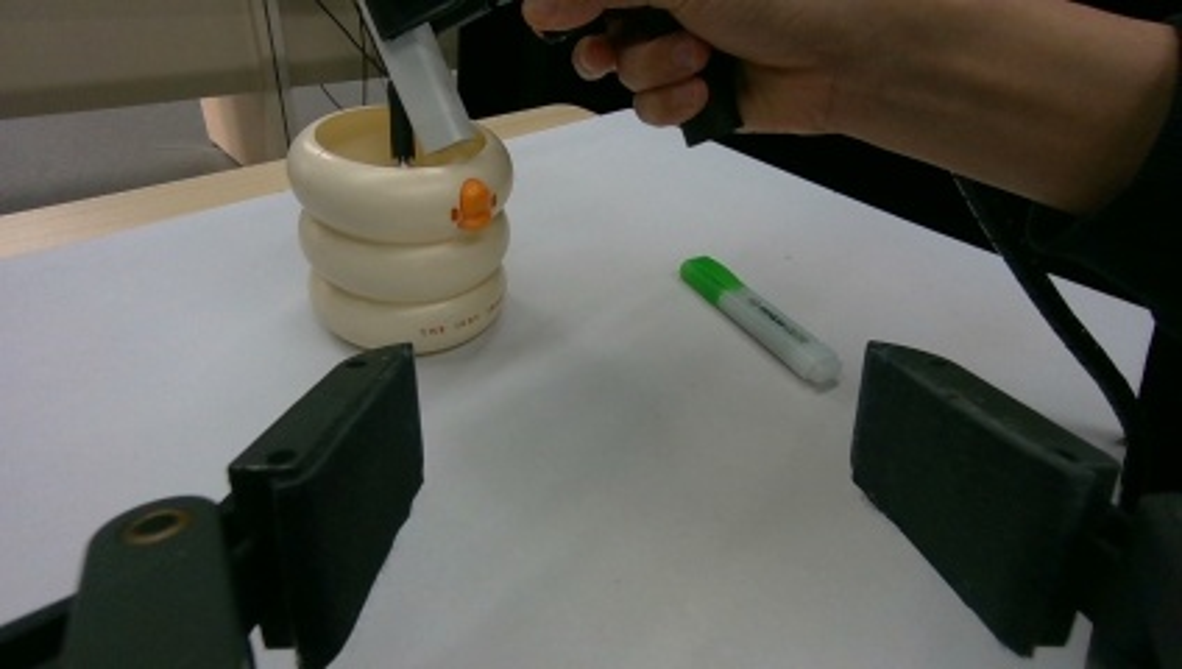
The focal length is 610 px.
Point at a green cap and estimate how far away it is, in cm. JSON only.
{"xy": [706, 277], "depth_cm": 38.7}
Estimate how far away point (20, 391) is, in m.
0.258
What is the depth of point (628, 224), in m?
0.460
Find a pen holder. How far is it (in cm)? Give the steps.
Position in the image: (405, 227)
Opposite edges: (298, 224), (507, 235)
Size in the image = sqrt((507 - 298)^2 + (235 - 224)^2) = 209 px
True size ≈ 9.6 cm
Depth = focal length * true size / size in the image = 610 * 9.6 / 209 = 28.0 cm
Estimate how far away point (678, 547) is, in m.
0.241
